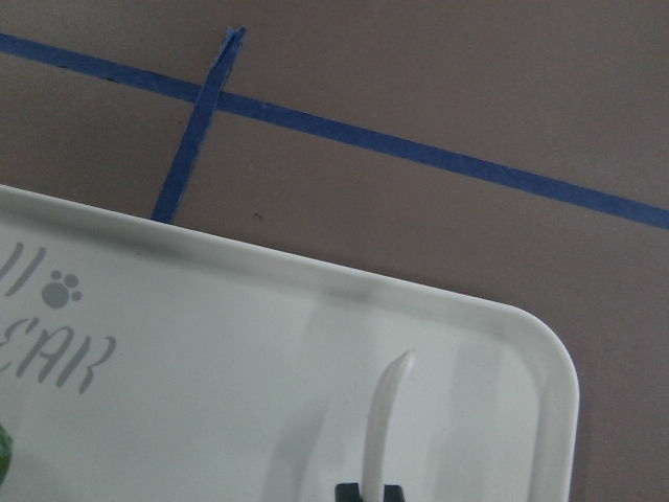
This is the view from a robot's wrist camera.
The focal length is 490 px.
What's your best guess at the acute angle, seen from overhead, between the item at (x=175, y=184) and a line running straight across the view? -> 75 degrees
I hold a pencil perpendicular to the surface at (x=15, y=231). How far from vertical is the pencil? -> 3 degrees
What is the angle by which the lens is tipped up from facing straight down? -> 15 degrees
